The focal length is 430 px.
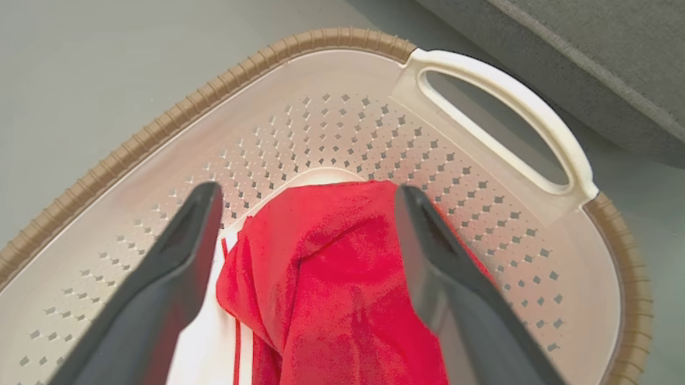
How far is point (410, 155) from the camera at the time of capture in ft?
0.960

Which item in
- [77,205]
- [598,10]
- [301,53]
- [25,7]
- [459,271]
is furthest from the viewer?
[25,7]

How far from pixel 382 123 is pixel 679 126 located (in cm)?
18.6

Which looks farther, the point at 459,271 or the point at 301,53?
the point at 301,53

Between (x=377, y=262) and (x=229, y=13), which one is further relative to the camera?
(x=229, y=13)

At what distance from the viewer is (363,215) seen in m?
0.266

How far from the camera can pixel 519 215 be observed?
26.4 centimetres

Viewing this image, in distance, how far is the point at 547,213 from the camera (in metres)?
0.246

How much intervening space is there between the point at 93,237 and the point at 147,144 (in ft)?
0.177

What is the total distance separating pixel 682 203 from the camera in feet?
1.306

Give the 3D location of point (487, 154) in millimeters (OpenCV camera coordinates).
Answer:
(80, -21, 251)

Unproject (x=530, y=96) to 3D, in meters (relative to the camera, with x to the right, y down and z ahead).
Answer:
(0.088, -0.045, 0.212)

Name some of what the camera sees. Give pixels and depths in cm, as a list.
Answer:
- red garment [339, 331]: 26.3 cm

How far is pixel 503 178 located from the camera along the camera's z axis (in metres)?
0.255

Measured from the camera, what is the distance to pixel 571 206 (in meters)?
0.231

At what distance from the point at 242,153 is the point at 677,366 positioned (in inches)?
14.40

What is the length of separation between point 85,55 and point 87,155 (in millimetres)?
100

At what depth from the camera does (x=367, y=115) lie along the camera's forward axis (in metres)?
0.280
